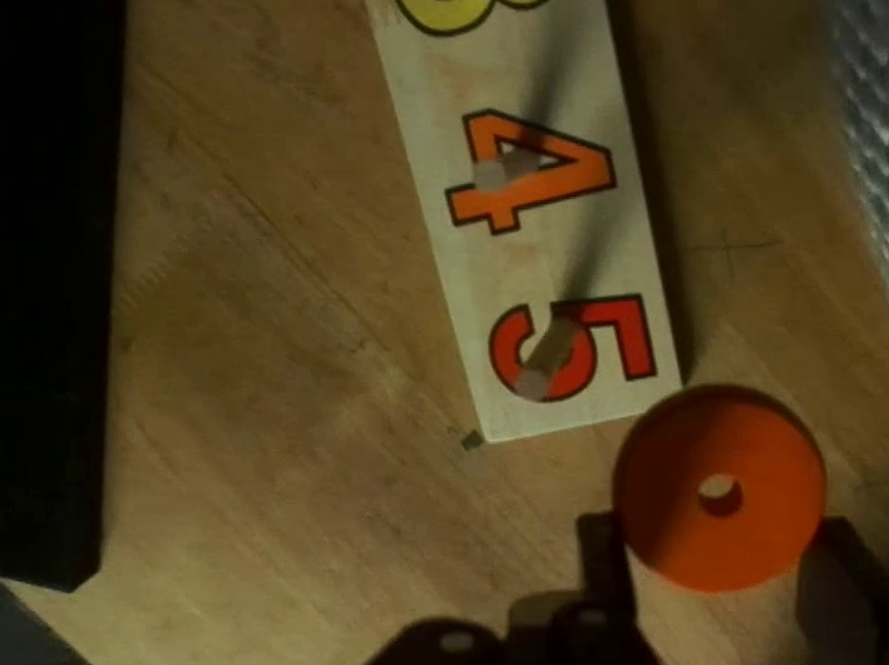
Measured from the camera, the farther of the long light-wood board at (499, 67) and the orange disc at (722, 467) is the long light-wood board.
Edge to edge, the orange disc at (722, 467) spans 1.4 inches.
